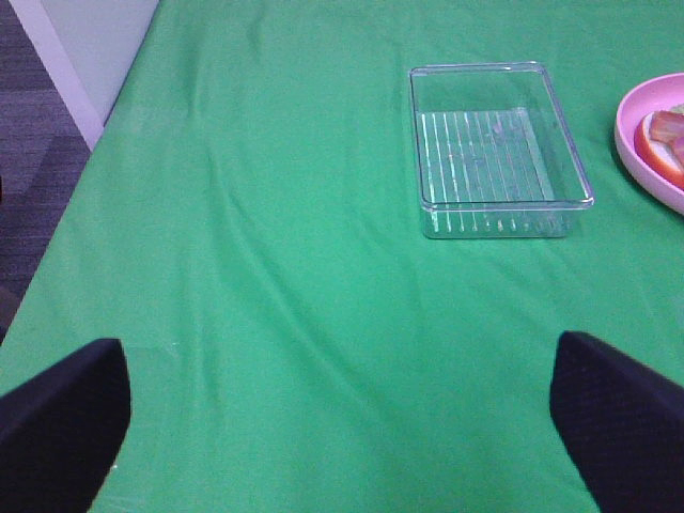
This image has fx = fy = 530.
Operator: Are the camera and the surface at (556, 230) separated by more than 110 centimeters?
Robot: No.
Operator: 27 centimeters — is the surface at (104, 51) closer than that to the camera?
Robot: No.
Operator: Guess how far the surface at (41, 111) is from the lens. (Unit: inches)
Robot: 74.3
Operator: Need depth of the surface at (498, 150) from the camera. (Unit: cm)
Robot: 52.0
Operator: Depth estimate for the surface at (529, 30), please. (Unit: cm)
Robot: 65.5
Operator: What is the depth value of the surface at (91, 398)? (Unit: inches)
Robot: 4.1
